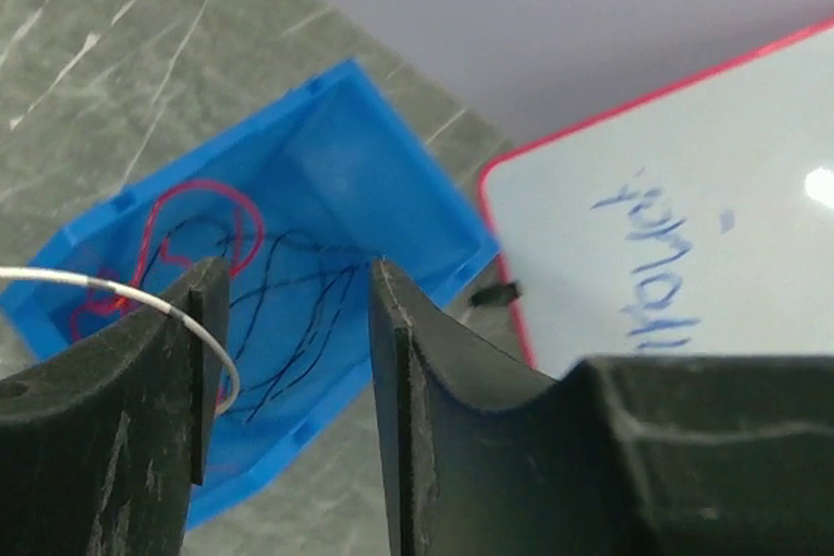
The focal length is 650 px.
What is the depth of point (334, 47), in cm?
55.2
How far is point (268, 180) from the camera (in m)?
0.471
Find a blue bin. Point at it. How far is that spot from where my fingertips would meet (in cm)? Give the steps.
Where the fingertips would meet: pixel (298, 275), depth ~ 14.9 cm
Blue bin: pixel (313, 192), depth ~ 47.5 cm
Ahead = object depth - fingertip depth = 47.5 - 14.9 = 32.6 cm
Right of the fingertips ~ -0.1 cm
Down from the fingertips ~ -1.9 cm
Total distance = sqrt(ahead**2 + right**2 + down**2) = sqrt(32.6**2 + (-0.1)**2 + (-1.9)**2) = 32.7 cm
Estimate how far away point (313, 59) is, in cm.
53.8
